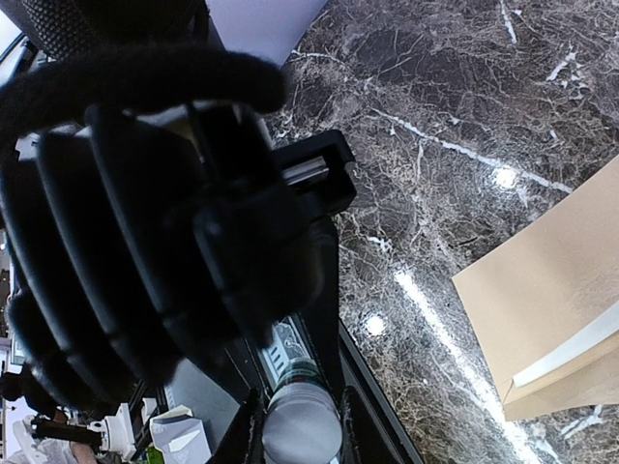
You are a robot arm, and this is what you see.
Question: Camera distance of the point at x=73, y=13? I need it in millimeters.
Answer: 69 millimeters

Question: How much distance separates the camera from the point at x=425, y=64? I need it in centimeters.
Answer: 30.5 centimeters

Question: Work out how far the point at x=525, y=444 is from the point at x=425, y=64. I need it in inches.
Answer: 14.2 inches

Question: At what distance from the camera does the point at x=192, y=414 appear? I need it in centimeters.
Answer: 51.6 centimeters

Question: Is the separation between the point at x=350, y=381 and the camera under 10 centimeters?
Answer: No

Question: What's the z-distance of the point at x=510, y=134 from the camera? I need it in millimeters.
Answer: 227 millimeters

